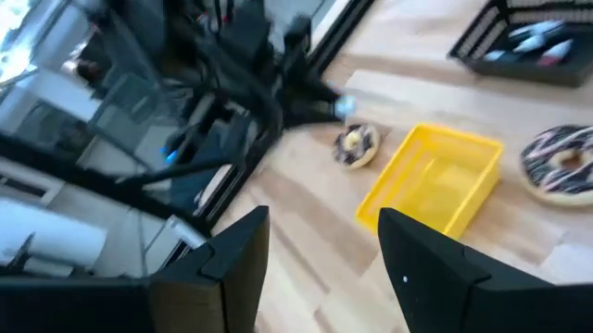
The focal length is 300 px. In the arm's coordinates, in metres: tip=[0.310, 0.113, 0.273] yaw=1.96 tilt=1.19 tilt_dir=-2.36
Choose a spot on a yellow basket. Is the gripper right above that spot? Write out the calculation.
Yellow basket: pixel (437, 179)
Where the gripper would land: (526, 332)
Offset right in the image ≈ -0.027 m
Offset up in the image ≈ 0.183 m
Image right, in the arm's axes = (cos(yaw), sin(yaw)) = (cos(1.96), sin(1.96)) = (-0.379, 0.925)
Image up, in the arm's axes = (-sin(yaw), cos(yaw)) = (-0.925, -0.379)
Move = offset right × image right + offset up × image up = -0.027 × (-0.379, 0.925) + 0.183 × (-0.925, -0.379) = (-0.159, -0.094) m
Target = tip + move = (0.310, 0.113) + (-0.159, -0.094) = (0.151, 0.019) m
Distance to move = √((-0.159)² + (-0.094)²) = 0.185 m
Lined up (within 0.02 m)? 0.185 ≥ 0.02, so no
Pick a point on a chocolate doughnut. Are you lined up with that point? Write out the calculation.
Chocolate doughnut: pixel (561, 183)
Where the gripper would land: (526, 332)
Offset right in the image ≈ 0.081 m
Offset up in the image ≈ 0.111 m
Image right, in the arm's axes = (cos(yaw), sin(yaw)) = (cos(1.96), sin(1.96)) = (-0.379, 0.925)
Image up, in the arm's axes = (-sin(yaw), cos(yaw)) = (-0.925, -0.379)
Move = offset right × image right + offset up × image up = 0.081 × (-0.379, 0.925) + 0.111 × (-0.925, -0.379) = (-0.133, 0.033) m
Target = tip + move = (0.310, 0.113) + (-0.133, 0.033) = (0.177, 0.146) m
Distance to move = √((-0.133)² + 0.033²) = 0.137 m
Lined up (within 0.02 m)? 0.137 ≥ 0.02, so no
